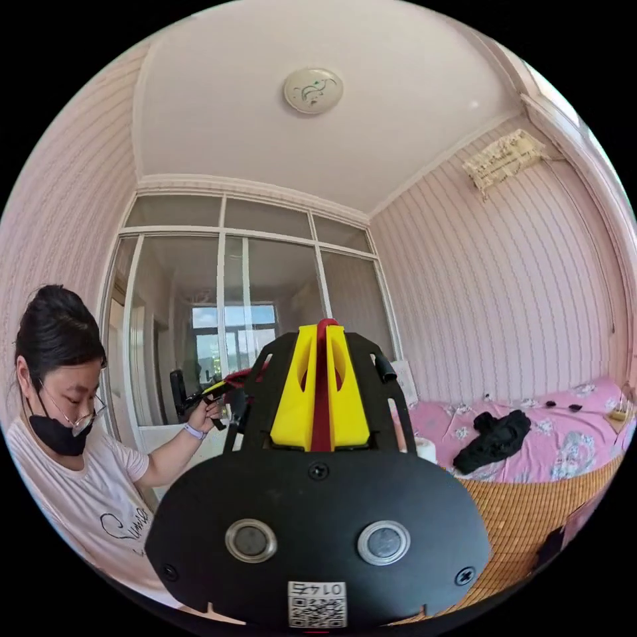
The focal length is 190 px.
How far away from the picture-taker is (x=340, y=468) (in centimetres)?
4.4

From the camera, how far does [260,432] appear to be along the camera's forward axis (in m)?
0.059

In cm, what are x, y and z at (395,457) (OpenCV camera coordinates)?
(2.3, 4.0, 4.6)

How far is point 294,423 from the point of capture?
0.207ft

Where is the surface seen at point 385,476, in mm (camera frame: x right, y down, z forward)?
(19, 43, 41)

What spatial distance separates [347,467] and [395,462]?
0.015m

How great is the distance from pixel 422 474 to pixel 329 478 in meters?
0.028

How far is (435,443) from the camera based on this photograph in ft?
3.128

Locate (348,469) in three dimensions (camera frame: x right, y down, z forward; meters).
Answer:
(0.008, 0.042, 0.044)

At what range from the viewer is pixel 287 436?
5.9cm

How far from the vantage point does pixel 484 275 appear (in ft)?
3.924

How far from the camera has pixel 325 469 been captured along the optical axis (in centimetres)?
4.5

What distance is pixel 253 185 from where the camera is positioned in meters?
1.651

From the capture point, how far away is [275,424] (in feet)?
0.203
